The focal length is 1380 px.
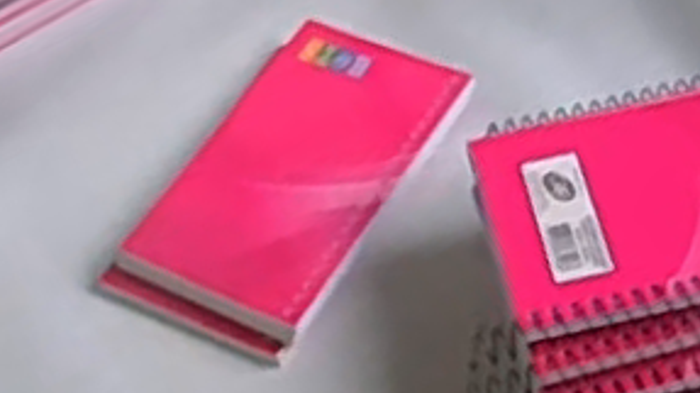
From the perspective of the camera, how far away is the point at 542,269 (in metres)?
0.436

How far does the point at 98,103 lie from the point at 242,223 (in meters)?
0.112

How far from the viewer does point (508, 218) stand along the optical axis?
0.452 meters

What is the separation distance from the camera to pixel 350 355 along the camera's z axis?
48.8 centimetres

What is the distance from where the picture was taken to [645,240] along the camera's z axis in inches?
17.09

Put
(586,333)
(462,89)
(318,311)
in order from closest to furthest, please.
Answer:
(586,333), (318,311), (462,89)

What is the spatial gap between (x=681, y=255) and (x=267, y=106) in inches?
7.54

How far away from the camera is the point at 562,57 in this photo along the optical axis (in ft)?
1.874

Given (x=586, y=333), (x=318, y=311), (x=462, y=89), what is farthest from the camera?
(x=462, y=89)

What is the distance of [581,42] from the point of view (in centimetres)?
57.3

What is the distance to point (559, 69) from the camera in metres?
0.568

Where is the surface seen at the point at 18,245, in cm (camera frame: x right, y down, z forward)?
(-12.8, 1.9, 54.5)

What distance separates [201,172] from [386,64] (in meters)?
0.086

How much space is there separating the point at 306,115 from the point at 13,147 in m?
0.128

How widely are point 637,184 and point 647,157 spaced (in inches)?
0.46

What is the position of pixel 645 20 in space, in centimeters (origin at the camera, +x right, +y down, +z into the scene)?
(12.3, -7.3, 56.6)

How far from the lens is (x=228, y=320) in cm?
50.2

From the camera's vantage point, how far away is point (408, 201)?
513 millimetres

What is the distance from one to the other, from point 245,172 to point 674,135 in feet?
0.549

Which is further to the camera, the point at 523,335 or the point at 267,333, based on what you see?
the point at 267,333

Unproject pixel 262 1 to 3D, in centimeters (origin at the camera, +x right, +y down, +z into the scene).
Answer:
(-3.9, -8.7, 61.2)

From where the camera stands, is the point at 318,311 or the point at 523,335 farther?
the point at 318,311
